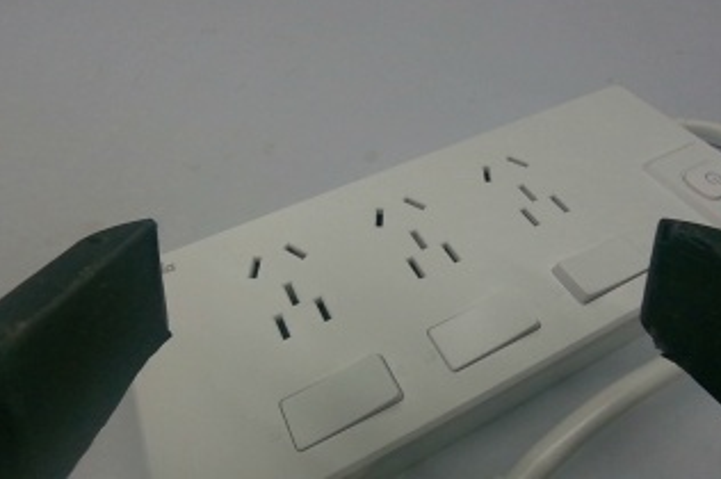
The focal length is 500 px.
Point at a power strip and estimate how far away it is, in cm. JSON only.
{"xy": [384, 311], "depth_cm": 14.7}
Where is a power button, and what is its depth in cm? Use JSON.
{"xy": [710, 176], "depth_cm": 17.2}
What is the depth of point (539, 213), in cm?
16.8
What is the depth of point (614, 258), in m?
0.15
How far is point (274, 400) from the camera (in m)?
0.13
